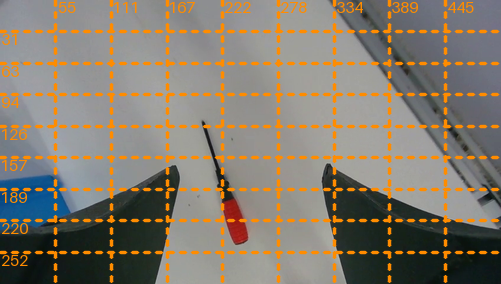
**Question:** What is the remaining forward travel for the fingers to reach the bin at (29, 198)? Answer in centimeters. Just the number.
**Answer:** 7.1

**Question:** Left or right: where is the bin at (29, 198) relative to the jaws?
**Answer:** left

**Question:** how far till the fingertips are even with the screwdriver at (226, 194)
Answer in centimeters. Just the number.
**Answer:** 7.7

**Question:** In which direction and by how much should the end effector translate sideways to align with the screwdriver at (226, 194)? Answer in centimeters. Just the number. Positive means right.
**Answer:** -3.3

